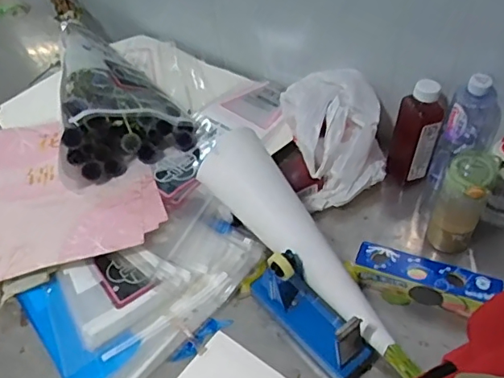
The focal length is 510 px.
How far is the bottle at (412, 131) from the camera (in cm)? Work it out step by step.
Opposite edges: (430, 79), (403, 184)
Real span ≈ 19.0 cm
Span in pixels = √((430 - 403)² + (184 - 79)²) = 108 px
Distance = focal length × real span / span in pixels = 510 × 19.0 / 108 = 89.7 cm
